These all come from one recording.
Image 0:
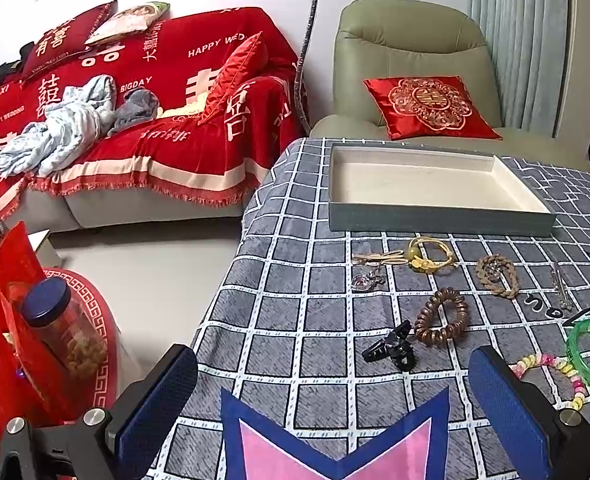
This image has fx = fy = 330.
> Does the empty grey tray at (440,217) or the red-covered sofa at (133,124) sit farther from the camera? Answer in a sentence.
Between the red-covered sofa at (133,124) and the empty grey tray at (440,217), the one that lies farther from the camera is the red-covered sofa.
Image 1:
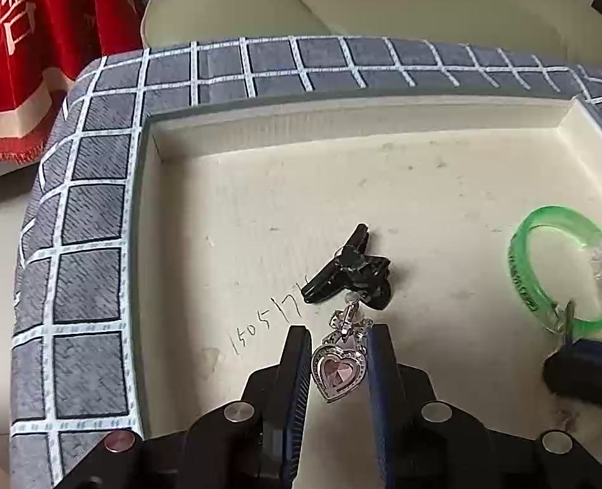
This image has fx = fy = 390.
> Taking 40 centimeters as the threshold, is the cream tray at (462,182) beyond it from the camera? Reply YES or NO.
NO
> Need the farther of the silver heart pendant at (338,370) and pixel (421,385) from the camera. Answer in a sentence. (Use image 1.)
Comparing the silver heart pendant at (338,370) with pixel (421,385), the object at greater depth is the silver heart pendant at (338,370).
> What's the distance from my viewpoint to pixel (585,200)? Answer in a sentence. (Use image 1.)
The estimated depth of pixel (585,200) from the camera is 20.9 centimeters.
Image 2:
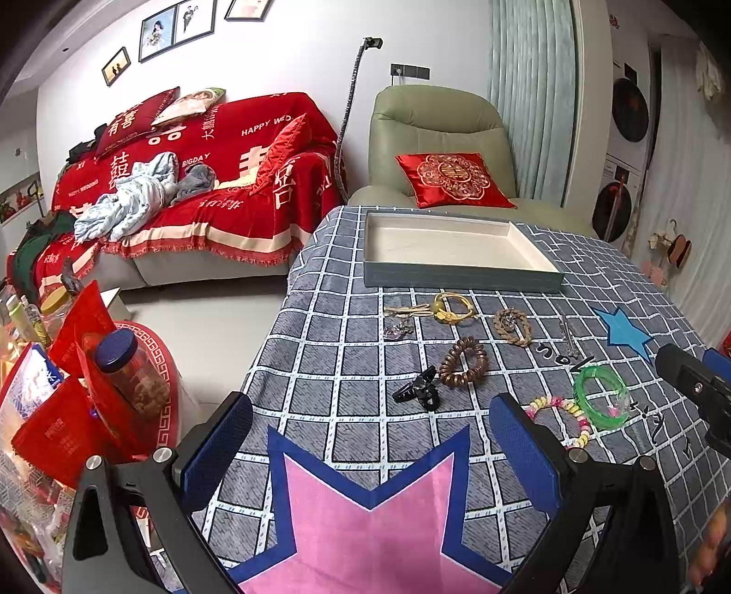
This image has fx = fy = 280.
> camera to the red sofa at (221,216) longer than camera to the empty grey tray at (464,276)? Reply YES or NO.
YES
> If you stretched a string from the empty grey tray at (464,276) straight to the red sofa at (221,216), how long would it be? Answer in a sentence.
As the crow flies, the empty grey tray at (464,276) to the red sofa at (221,216) is 99.5 centimeters.
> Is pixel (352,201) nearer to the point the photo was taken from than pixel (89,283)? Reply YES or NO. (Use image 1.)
NO
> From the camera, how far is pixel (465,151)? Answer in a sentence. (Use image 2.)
Pixel (465,151) lies at roughly 122.7 centimeters from the camera.
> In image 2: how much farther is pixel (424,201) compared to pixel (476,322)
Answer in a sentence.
Relative to pixel (476,322), pixel (424,201) is further back by 72.7 centimeters.
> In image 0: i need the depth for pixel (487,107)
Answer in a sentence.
Seen from the camera, pixel (487,107) lies at a depth of 120.4 centimeters.
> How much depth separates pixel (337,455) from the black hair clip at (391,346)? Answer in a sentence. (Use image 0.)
Relative to the camera, the black hair clip at (391,346) is deeper than pixel (337,455) by 4.6 centimeters.
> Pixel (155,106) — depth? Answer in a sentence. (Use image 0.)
Pixel (155,106) is at a depth of 139.6 centimeters.
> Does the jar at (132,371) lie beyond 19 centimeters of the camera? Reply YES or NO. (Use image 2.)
YES
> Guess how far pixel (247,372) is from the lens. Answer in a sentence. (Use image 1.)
As far as I can tell, pixel (247,372) is 14.9 centimeters from the camera.
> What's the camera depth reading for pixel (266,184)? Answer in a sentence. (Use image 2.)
Along the camera's viewing axis, pixel (266,184) is 105.7 centimeters out.
